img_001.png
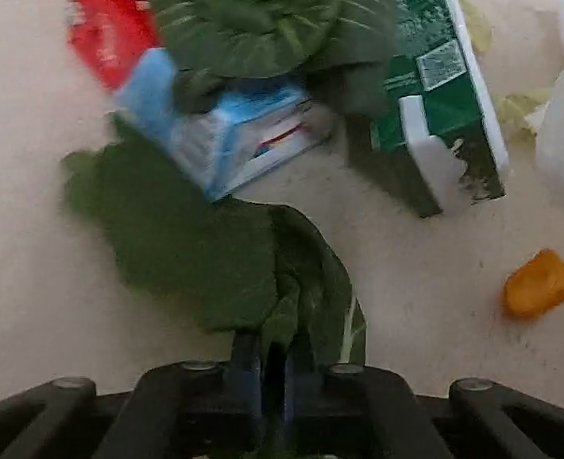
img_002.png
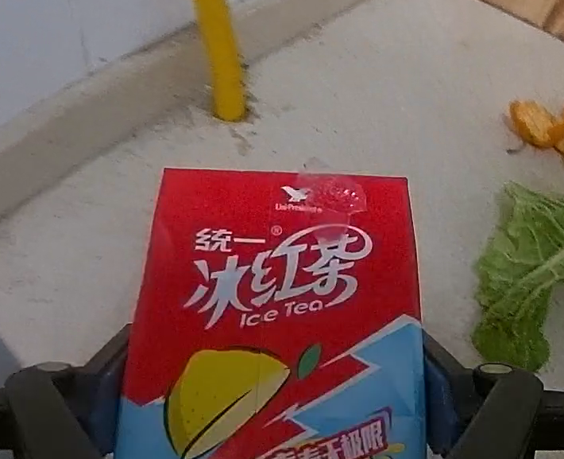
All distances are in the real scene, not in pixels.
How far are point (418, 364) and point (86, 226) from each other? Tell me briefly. Point (418, 364) and point (86, 226) sit about 210 mm from each other.
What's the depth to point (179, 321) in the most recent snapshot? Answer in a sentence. The camera is separated from point (179, 321) in the most recent snapshot by 123 mm.
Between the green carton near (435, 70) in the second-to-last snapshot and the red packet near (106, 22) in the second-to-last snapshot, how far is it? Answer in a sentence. The distance separating the red packet near (106, 22) in the second-to-last snapshot and the green carton near (435, 70) in the second-to-last snapshot is roughly 124 mm.
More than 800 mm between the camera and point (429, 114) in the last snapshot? No
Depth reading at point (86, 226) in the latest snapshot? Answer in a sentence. From the lens, point (86, 226) in the latest snapshot is about 284 mm away.
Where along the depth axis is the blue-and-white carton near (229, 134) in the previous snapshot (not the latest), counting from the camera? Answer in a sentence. Looking through the camera, the blue-and-white carton near (229, 134) in the previous snapshot (not the latest) is about 186 mm away.
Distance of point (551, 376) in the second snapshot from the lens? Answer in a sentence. From where the picture was taken, point (551, 376) in the second snapshot is about 237 mm away.
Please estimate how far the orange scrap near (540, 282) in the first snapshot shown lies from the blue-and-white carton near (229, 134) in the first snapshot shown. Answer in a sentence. Measured point to point, the orange scrap near (540, 282) in the first snapshot shown and the blue-and-white carton near (229, 134) in the first snapshot shown are 126 mm apart.
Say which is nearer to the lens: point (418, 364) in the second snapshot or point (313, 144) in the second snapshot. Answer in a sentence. Between point (313, 144) in the second snapshot and point (418, 364) in the second snapshot, the nearer to the camera turns out to be point (418, 364) in the second snapshot.
